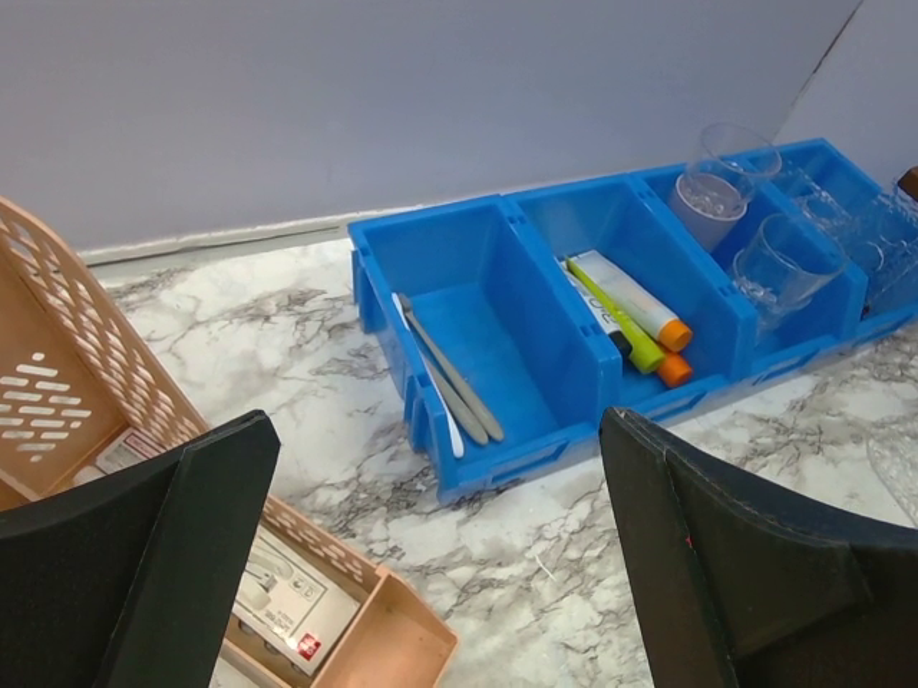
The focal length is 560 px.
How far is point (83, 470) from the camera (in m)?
0.43
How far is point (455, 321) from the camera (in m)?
0.58
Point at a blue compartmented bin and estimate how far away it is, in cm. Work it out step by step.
Location: (474, 264)
Opposite edges: (601, 178), (675, 415)
Apparent span = sqrt((675 - 601)^2 + (415 - 178)^2) = 248 px
Physical span: about 24.9 cm
Distance from the camera = focal length * physical span / apparent span = 560 * 24.9 / 248 = 56.2 cm
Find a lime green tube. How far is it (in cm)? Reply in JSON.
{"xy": [646, 357], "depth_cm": 54.6}
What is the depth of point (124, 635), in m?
0.08
